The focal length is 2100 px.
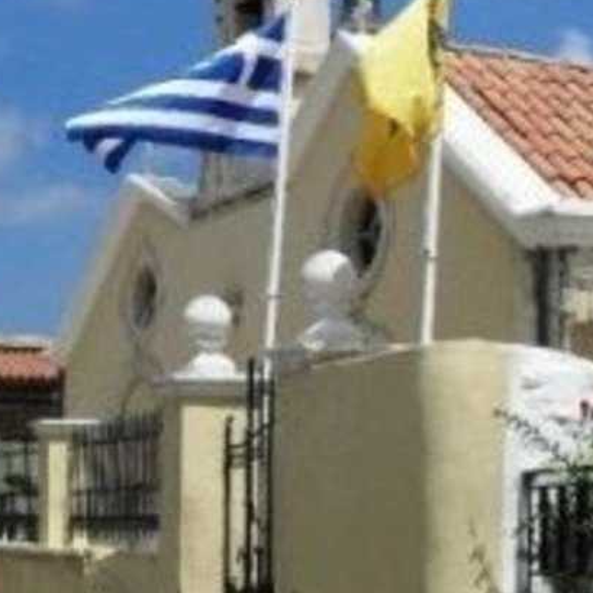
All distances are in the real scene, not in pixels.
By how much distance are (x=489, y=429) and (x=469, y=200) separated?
5870 millimetres

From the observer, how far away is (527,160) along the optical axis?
15.8 meters

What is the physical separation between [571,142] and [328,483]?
18.3 ft

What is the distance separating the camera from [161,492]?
1435cm

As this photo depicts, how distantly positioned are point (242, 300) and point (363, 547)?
10.0 m

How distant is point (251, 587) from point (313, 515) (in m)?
1.66

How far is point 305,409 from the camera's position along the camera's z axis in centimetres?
1213

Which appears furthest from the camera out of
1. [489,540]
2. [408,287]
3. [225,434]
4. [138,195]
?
[138,195]

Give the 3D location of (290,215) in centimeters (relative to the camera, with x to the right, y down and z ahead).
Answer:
(-5, -75, 1942)

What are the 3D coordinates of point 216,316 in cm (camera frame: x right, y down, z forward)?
(-57, 14, 1501)

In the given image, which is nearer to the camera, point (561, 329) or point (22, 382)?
point (561, 329)

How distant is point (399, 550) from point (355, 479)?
77cm

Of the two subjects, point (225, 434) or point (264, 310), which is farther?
point (264, 310)

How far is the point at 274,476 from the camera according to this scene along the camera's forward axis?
12.7m

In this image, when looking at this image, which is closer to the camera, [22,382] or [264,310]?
[264,310]

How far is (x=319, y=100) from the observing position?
1854cm

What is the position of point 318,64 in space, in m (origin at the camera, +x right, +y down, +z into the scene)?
(0.20, -2.14, 19.31)

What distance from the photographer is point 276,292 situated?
17.3 m

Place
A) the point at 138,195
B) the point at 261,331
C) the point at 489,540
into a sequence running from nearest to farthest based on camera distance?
the point at 489,540 → the point at 261,331 → the point at 138,195

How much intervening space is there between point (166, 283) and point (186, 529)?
978 centimetres

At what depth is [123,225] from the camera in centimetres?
2496

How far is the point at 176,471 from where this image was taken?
1393 centimetres

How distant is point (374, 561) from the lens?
10.9 metres
